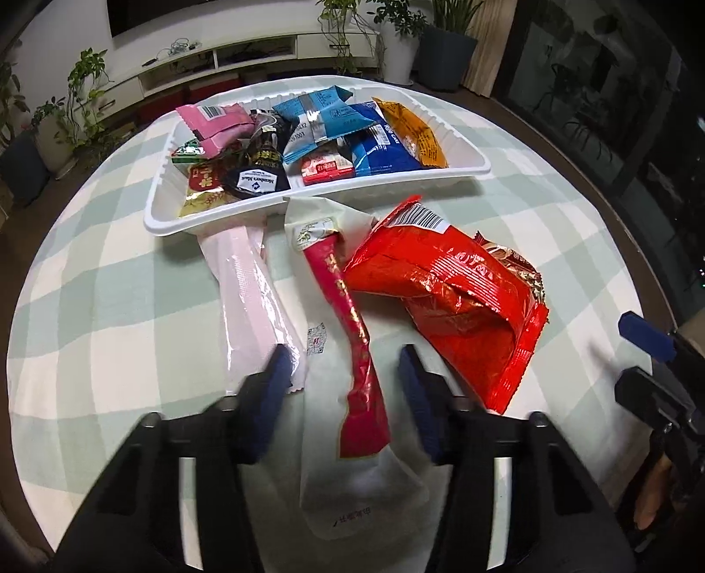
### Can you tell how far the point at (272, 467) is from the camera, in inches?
4.2 in from the camera.

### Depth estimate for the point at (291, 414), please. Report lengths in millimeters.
The point at (291, 414) sits about 122 mm away.

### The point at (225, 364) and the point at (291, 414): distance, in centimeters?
It comes to 4.4 cm.

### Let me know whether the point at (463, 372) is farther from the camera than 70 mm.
yes

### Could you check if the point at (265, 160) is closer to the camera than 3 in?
no

